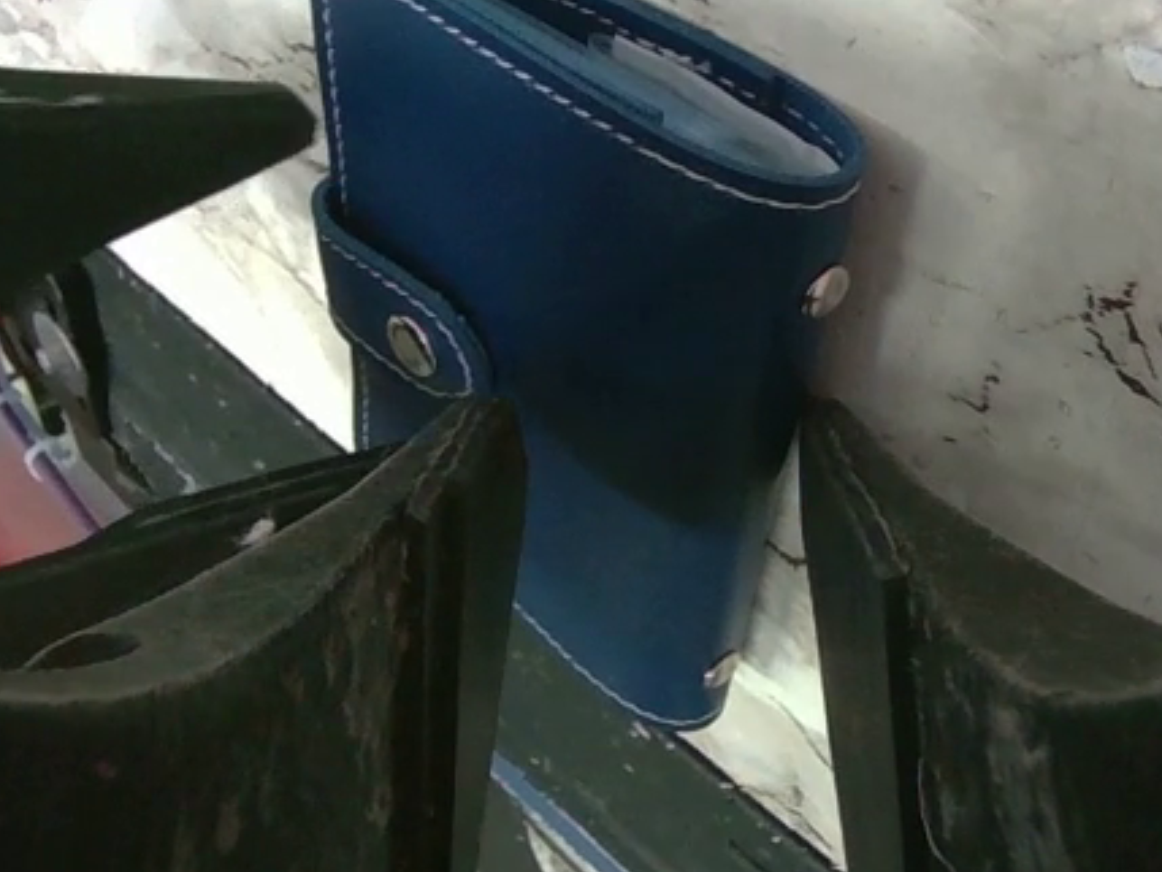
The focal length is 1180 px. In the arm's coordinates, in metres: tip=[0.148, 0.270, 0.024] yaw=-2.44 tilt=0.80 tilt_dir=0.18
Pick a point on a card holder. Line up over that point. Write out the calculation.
Card holder: at (586, 193)
Where the gripper would land: (659, 423)
Offset right in the picture ≈ -0.003 m
Offset up in the picture ≈ 0.034 m
Picture right, in the arm's axes = (cos(yaw), sin(yaw)) = (cos(-2.44), sin(-2.44)) = (-0.764, -0.645)
Picture up, in the arm's axes = (-sin(yaw), cos(yaw)) = (0.645, -0.764)
Move = offset right × picture right + offset up × picture up = -0.003 × (-0.764, -0.645) + 0.034 × (0.645, -0.764) = (0.024, -0.024) m
Target = tip + move = (0.148, 0.270) + (0.024, -0.024) = (0.172, 0.246) m
Length of the move = √(0.024² + (-0.024)²) = 0.034 m
Lined up before moving (within 0.02 m)? 0.034 ≥ 0.02, so no
